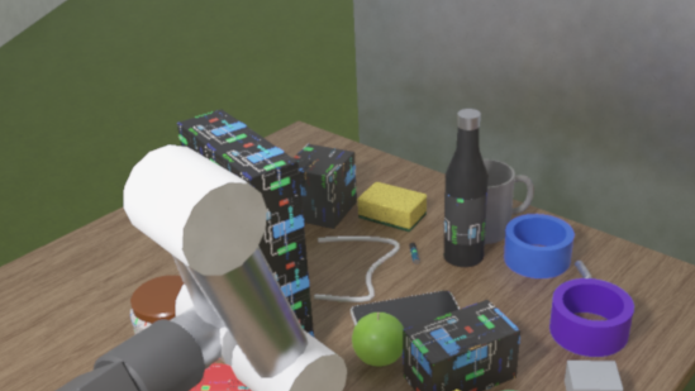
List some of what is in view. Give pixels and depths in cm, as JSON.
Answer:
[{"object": "block", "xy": [593, 385], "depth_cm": 90.1}]

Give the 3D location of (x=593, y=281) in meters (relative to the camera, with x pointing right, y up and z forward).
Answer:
(0.322, -0.113, 1.043)

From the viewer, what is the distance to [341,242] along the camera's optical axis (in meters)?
1.24

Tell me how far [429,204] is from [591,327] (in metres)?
0.41

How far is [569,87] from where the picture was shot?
1.39 m

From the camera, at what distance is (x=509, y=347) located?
3.053ft

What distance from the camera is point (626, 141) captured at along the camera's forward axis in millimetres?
1354

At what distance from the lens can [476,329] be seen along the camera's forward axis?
93.1cm

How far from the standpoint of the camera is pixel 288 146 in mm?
1525

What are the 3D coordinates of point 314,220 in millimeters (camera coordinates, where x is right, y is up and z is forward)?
(-52, -41, 1277)

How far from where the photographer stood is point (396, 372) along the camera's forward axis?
98.3 cm

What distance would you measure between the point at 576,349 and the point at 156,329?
55.1 cm

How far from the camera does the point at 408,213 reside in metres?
1.23
